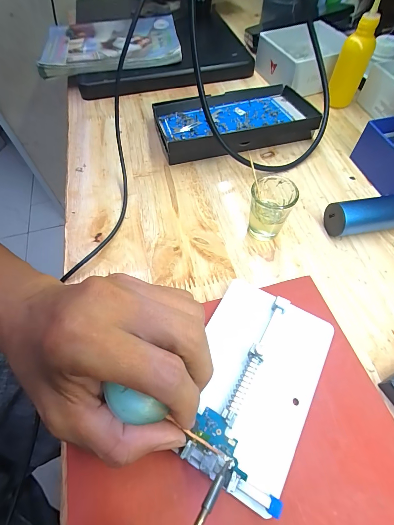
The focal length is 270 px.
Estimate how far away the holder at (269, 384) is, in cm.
17.2
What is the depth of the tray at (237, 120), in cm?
31.5
